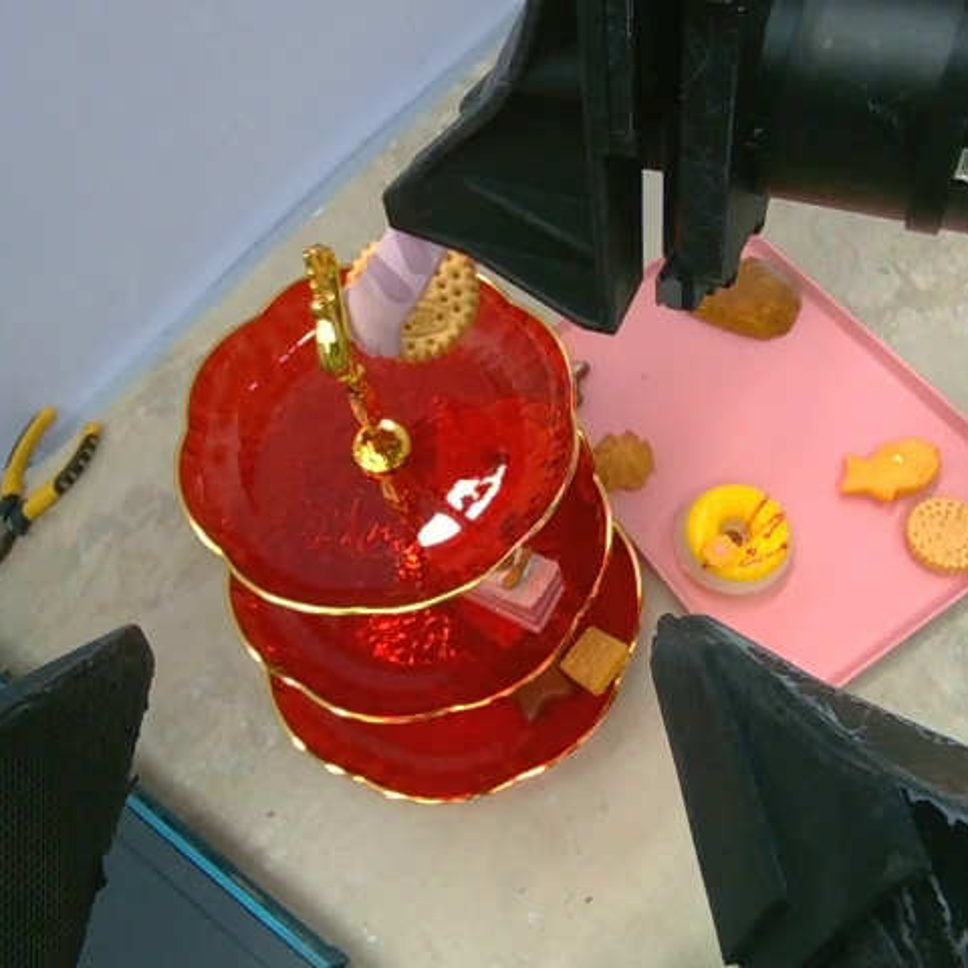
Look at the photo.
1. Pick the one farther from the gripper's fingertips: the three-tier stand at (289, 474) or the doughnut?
The doughnut
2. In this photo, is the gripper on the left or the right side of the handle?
Right
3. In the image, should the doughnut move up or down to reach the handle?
Up
